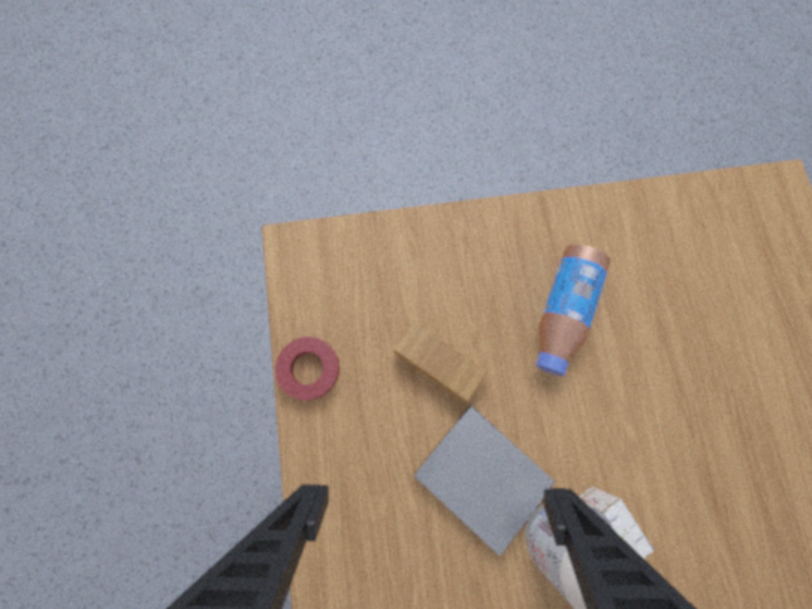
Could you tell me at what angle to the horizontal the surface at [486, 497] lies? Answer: About 0 degrees.
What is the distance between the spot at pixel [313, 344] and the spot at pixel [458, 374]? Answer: About 14.7 cm.
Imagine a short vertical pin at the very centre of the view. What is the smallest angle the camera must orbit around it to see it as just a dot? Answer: About 11 degrees.
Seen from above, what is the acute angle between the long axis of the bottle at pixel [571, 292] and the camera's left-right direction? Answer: About 68 degrees.
